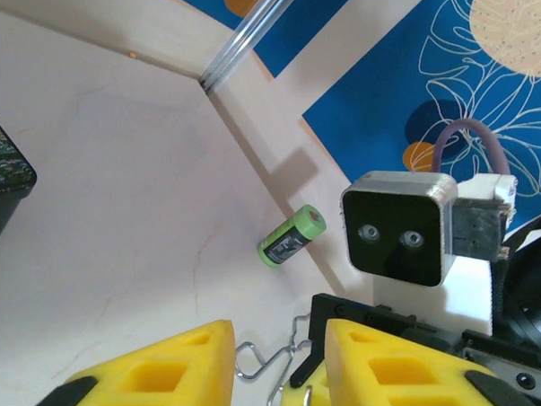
What's the camera depth reading for the key at pixel column 307, row 400? Answer in a sentence. Answer: As far as I can tell, the key at pixel column 307, row 400 is 11.7 cm from the camera.
Camera-to-point column 64, row 371 range? Answer in a sentence. Answer: Point column 64, row 371 is at a depth of 27.9 cm.
Please verify whether the lens is less than 71 cm from the green cylinder at pixel column 292, row 236. (Y/N) Answer: Y
I need to know: is point column 483, row 37 over 32 cm from the camera? (Y/N) Answer: Y
In this picture, how far from the camera is point column 181, row 352? Answer in a sentence. Answer: The image puts point column 181, row 352 at a depth of 7.3 cm.
From where this photo was taken, how far away is point column 311, row 338? Answer in a sentence. Answer: From the lens, point column 311, row 338 is about 17.4 cm away.
